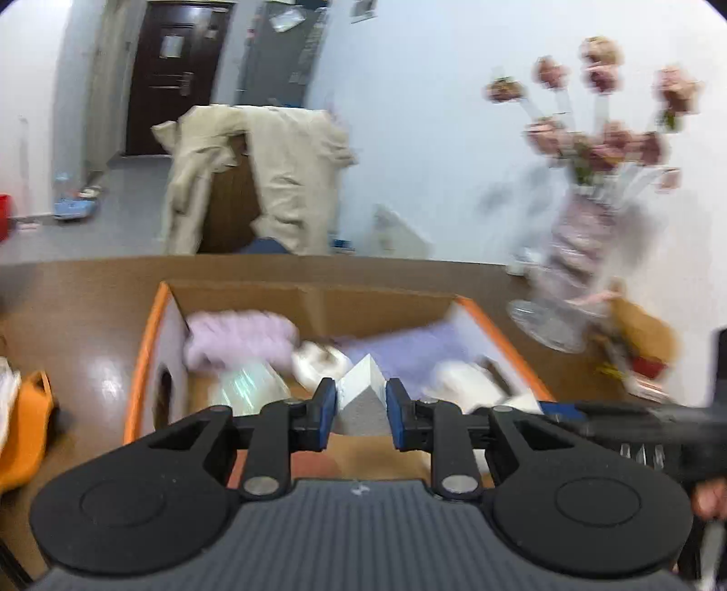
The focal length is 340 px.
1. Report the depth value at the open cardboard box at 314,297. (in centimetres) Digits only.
34
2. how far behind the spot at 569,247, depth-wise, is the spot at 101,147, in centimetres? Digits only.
196
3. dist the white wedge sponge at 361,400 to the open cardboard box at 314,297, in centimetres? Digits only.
22
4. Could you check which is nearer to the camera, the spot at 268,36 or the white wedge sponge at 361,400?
white wedge sponge at 361,400
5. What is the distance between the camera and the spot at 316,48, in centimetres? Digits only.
221
